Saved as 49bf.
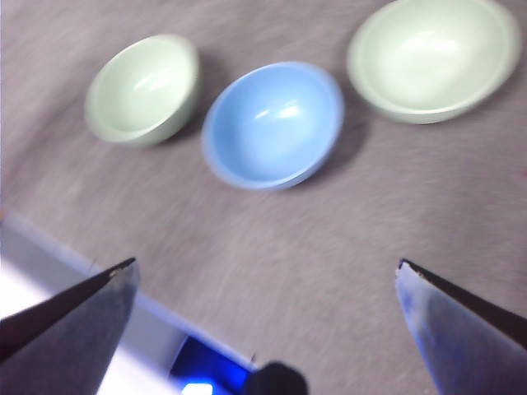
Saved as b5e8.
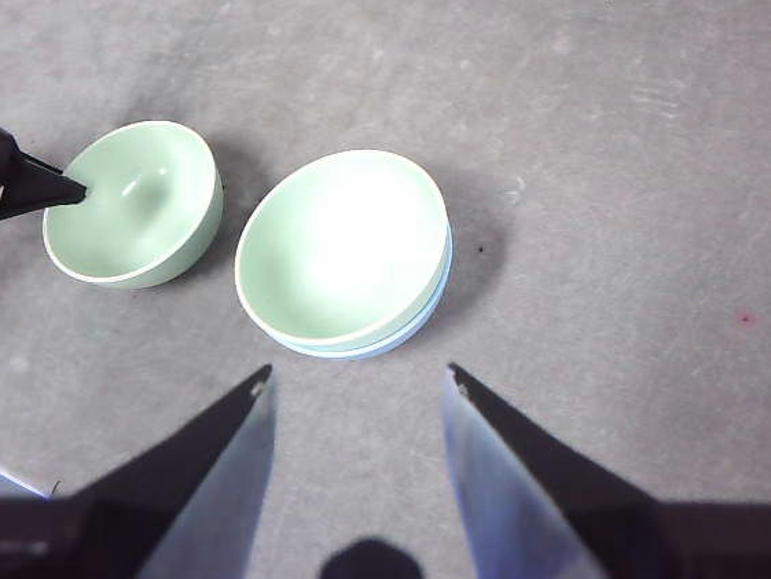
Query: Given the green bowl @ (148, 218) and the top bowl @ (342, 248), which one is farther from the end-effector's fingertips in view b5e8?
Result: the green bowl
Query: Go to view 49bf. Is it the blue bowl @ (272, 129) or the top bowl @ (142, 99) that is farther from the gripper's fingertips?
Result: the top bowl
